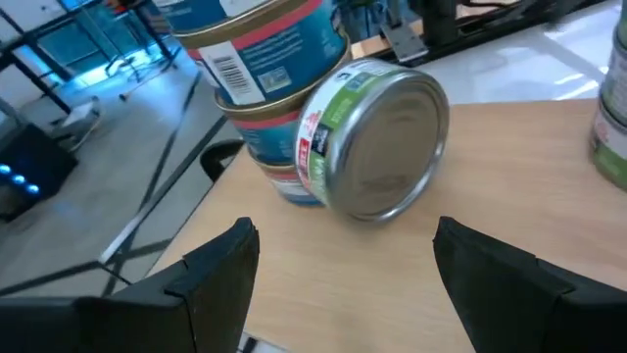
Q: To aim straight at the green-labelled tin at pixel (608, 150), how far up or down in the gripper's frame should the gripper travel (m)? Positive means up.
A: 0.017
Q: I'm the arm. In my wrist camera, how far is the salmon tin at pixel (265, 122) above or below where I'm pointing (m)? Positive means up.
A: 0.027
Q: Left/right offset of the green-labelled tin at pixel (608, 150) with respect to the end effector (m)? Positive means right.
A: 0.131
Q: remaining gripper advance to the green-labelled tin at pixel (608, 150) (m)?
A: 0.051
Q: Going 0.04 m along the direction the fingers point: short of the salmon tin at pixel (265, 122) still? Return a boolean.
A: True
Q: Which way to the salmon tin at pixel (265, 122) from the tool tip, left or right?
A: left
